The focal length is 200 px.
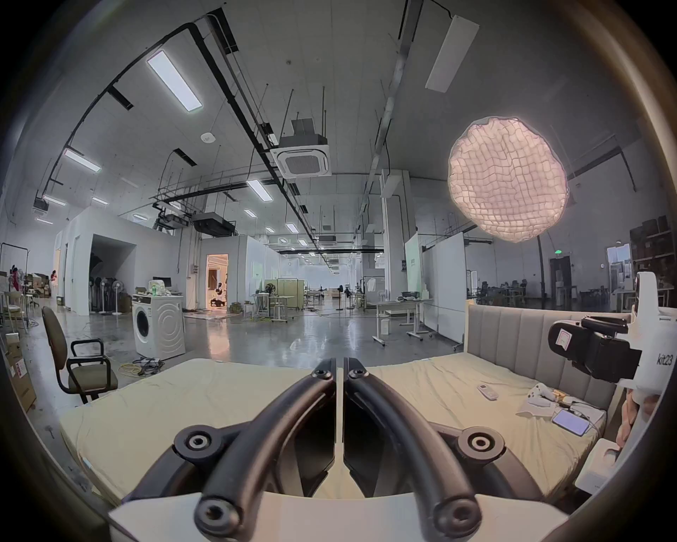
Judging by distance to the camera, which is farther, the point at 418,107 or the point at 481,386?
the point at 418,107

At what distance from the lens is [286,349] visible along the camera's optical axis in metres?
3.108

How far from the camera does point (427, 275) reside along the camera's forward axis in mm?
4214

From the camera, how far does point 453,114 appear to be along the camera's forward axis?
3.353 metres

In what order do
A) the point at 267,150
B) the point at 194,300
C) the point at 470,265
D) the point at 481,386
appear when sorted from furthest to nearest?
the point at 470,265, the point at 194,300, the point at 267,150, the point at 481,386

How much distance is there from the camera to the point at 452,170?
110.8 cm

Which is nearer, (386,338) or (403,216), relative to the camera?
(386,338)

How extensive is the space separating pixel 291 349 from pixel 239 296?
4437 mm

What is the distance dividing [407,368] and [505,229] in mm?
1148

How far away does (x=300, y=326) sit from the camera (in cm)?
505.4

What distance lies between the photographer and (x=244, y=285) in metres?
6.613

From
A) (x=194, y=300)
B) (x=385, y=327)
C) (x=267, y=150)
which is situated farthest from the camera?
(x=194, y=300)

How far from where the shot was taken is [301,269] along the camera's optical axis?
300.31 inches

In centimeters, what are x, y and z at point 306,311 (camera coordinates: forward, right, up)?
(700.5, -114.1, -141.6)

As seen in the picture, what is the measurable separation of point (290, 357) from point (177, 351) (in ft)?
5.416

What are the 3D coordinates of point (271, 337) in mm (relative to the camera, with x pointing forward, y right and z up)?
(3842, -1389, -1346)

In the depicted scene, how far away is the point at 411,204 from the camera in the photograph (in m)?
6.506

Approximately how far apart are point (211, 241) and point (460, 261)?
8110 mm

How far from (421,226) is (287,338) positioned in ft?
20.639

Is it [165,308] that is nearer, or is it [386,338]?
[165,308]

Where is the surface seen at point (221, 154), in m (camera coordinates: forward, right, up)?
(4.755, -3.581, 3.577)

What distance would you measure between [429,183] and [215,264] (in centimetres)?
889.5

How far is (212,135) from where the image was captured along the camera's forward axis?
224.4 cm
